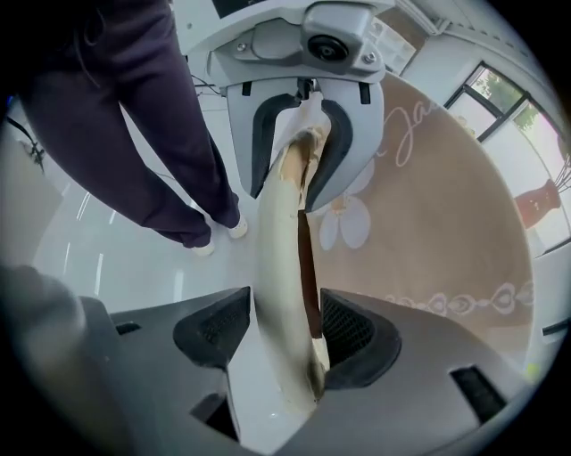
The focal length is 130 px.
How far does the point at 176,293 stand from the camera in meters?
0.558

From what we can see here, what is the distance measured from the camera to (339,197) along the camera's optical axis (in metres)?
0.212

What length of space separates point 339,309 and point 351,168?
9.7cm

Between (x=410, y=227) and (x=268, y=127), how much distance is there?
14.8 cm

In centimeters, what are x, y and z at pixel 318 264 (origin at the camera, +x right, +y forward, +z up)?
(6.4, 25.8, -7.6)

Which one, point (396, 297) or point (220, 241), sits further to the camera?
point (220, 241)

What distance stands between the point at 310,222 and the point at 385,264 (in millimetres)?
188

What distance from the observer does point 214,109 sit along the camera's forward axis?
3.398 feet

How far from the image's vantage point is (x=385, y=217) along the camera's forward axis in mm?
125

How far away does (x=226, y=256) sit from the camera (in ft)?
2.256

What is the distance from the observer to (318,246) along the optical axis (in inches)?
10.41

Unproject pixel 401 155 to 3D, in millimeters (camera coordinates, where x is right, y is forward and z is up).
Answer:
(117, 101, 71)

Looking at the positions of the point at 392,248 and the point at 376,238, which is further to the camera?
the point at 376,238

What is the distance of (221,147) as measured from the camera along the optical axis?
0.902 meters

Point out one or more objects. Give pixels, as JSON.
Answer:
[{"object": "rail", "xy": [280, 232]}]

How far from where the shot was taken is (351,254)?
17.7 cm

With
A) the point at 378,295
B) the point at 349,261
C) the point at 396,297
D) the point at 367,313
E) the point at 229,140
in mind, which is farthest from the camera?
the point at 229,140

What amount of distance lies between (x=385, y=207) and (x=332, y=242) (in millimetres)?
115
